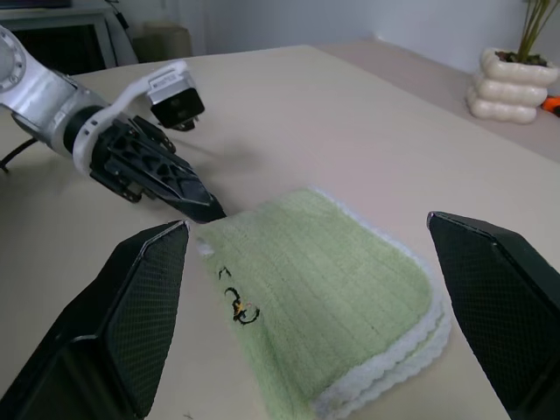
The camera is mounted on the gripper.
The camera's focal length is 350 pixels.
The spot at (262, 368) lies at roughly 20.5cm from the camera.
The real-world distance between the spot at (362, 255) and the spot at (262, 368) is approximately 11.9cm.
The vector from the spot at (544, 390) to the spot at (150, 244) has a length of 8.1cm.
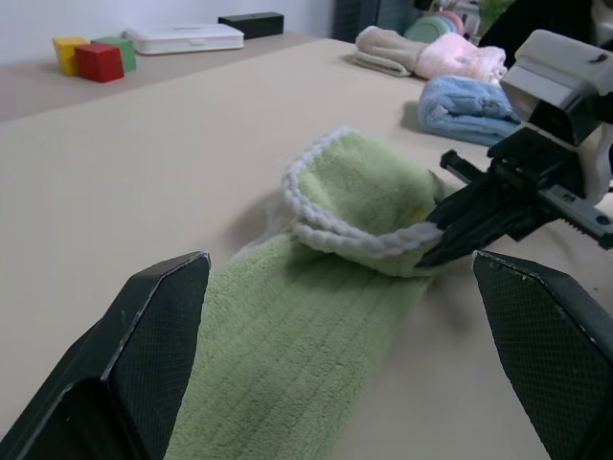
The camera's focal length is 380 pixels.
The spot at (347, 297) lies at roughly 20.6cm from the camera.
The real-world distance between the spot at (350, 241) and the spot at (232, 35) is approximately 61.4cm.
The vector from the spot at (347, 297) to the spot at (233, 334) has a length of 6.4cm.
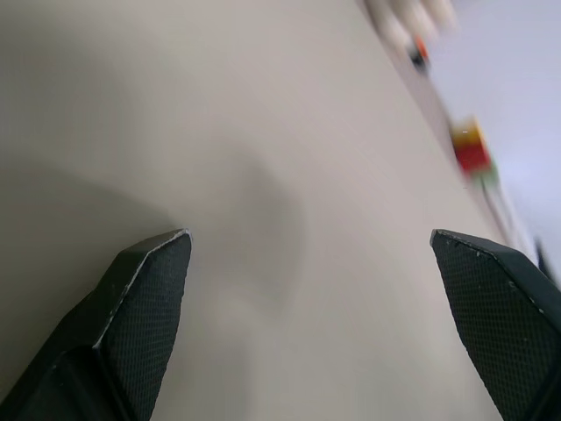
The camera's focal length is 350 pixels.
The spot at (209, 210) lies at roughly 10.3cm from the camera.
The real-world distance between the spot at (209, 210) and the spot at (296, 281) is approximately 4.2cm.
The vector from the spot at (85, 164) to the spot at (209, 204) has a length of 3.6cm.
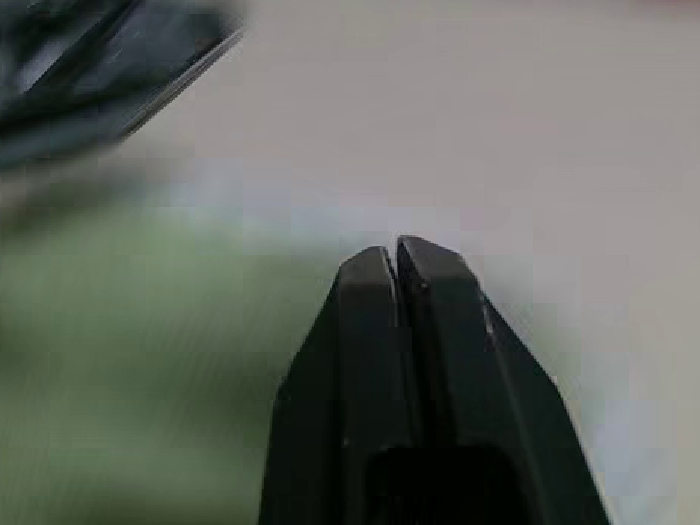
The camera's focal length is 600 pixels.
The spot at (278, 420) lies at roughly 6.4cm from the camera.
The real-world distance between the spot at (282, 466) and the spot at (424, 291) is approximately 2.8cm.
The vector from the spot at (59, 466) to the spot at (27, 513) has a length of 1.0cm.
